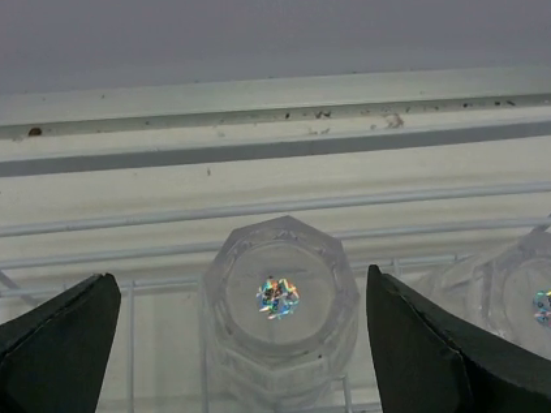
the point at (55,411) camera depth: 4.1 in
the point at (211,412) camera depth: 8.8 in
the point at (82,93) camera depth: 11.8 in
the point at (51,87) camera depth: 11.6 in
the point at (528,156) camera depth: 10.9 in
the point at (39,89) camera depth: 11.6 in
